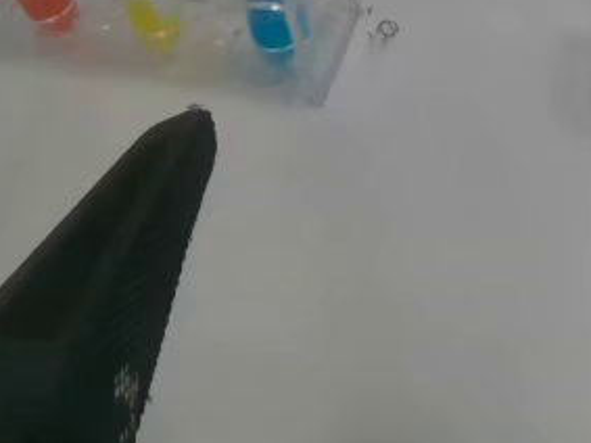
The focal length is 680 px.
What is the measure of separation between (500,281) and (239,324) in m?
0.12

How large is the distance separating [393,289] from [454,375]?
4.9 centimetres

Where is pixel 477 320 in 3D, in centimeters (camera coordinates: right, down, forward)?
(8.1, 4.4, 29.5)

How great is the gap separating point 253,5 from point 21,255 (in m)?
0.17

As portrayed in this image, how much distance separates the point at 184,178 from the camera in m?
0.11

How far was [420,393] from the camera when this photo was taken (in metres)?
0.28

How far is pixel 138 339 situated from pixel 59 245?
0.02m

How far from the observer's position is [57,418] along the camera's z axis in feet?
0.25

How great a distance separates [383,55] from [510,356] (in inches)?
7.68

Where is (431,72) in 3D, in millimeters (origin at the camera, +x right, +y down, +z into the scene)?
(78, -86, 379)

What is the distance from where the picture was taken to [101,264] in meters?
0.09

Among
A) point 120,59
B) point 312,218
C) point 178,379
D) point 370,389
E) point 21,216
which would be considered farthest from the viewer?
point 120,59

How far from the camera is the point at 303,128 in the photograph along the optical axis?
37.5 centimetres

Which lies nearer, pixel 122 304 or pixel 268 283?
pixel 122 304

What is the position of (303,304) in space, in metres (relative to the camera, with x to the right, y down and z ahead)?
(0.005, 0.037, 0.318)

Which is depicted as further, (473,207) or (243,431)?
(473,207)

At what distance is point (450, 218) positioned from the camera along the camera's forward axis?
1.067 feet

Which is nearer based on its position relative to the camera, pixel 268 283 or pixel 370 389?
pixel 370 389

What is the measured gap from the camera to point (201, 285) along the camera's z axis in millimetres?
335

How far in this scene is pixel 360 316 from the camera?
30.8 cm

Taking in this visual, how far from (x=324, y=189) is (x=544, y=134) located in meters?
0.12

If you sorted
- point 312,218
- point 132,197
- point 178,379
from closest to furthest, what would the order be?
point 132,197
point 178,379
point 312,218

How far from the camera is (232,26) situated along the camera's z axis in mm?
388
